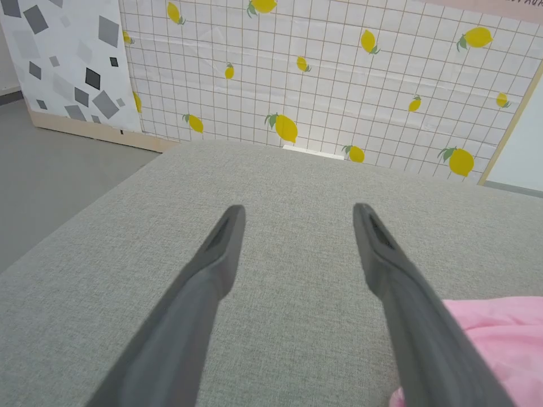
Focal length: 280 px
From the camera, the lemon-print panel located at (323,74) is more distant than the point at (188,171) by 42.7 cm.
